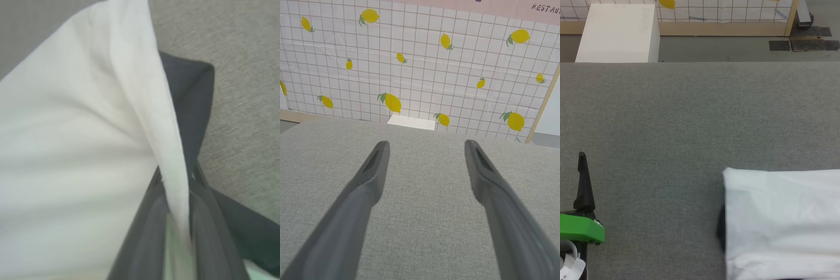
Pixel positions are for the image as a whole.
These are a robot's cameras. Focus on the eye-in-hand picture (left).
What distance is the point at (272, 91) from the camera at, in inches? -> 4.2 in
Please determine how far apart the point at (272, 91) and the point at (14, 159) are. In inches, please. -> 7.6 in
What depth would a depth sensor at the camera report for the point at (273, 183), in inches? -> 4.0 in
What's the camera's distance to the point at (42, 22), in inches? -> 7.3 in
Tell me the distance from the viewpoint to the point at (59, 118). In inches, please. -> 6.2 in
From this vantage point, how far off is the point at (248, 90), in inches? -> 4.4 in
